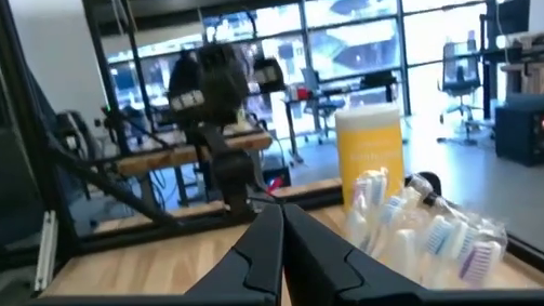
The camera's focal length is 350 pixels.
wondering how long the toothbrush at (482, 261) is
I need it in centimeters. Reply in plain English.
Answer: The physical length of the toothbrush at (482, 261) comes to roughly 3.4 centimeters.
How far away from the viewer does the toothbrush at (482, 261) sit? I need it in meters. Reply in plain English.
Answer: The toothbrush at (482, 261) sits 0.236 meters from the camera.
